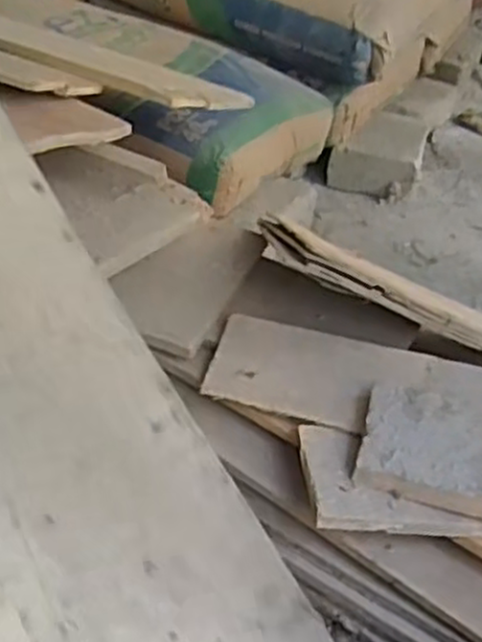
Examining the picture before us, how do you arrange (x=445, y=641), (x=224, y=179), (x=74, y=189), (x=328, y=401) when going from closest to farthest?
(x=445, y=641)
(x=328, y=401)
(x=74, y=189)
(x=224, y=179)

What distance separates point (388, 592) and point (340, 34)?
0.839 m

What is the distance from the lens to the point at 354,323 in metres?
0.822

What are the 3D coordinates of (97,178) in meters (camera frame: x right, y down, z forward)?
(-0.154, -0.152, 0.814)

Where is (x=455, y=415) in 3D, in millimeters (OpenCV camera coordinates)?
(187, 83, 680)

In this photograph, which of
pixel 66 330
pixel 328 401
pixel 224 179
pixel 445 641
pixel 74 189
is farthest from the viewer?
pixel 224 179

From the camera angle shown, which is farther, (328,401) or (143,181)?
(143,181)

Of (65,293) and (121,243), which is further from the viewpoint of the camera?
(121,243)

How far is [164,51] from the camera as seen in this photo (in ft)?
3.770

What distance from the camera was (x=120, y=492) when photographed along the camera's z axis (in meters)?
0.399

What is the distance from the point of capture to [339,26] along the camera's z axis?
116.5 centimetres

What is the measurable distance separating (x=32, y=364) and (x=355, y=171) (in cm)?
98.4

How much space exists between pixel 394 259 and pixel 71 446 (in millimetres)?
865

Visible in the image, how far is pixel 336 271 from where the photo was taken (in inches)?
27.90

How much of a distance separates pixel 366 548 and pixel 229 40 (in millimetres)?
886

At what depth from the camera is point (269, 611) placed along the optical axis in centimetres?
42.2

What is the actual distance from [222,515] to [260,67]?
0.903m

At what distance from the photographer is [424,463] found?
0.649 meters

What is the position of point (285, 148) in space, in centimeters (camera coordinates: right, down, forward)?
(6.0, -23.9, 107.3)

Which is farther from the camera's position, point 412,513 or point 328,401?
point 328,401

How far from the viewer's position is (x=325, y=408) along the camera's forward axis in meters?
0.706

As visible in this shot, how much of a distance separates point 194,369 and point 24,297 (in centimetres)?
33.8

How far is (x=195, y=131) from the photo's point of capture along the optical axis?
0.977 metres
